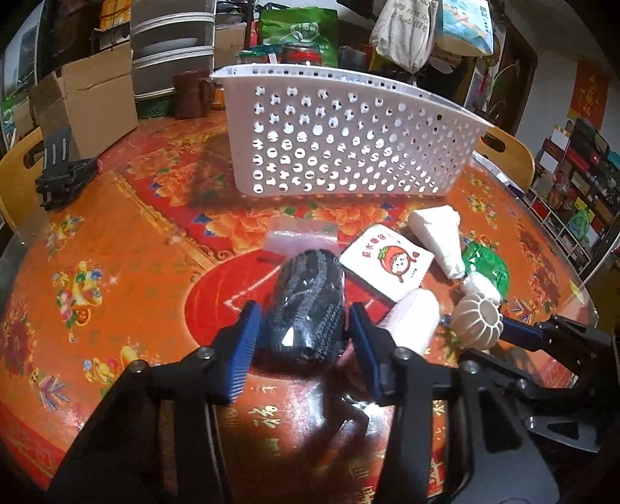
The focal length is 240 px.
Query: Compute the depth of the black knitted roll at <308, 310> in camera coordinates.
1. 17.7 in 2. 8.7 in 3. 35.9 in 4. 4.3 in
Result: 4.
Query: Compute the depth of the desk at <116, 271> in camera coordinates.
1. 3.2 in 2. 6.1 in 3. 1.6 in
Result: 2.
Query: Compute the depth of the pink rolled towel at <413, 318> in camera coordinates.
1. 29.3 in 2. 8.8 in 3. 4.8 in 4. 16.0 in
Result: 3.
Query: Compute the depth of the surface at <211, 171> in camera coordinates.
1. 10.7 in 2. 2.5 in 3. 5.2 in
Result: 1.
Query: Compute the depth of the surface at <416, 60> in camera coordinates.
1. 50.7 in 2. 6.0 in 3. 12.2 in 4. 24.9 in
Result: 4.
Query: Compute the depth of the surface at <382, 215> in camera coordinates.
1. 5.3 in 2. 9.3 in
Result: 2.
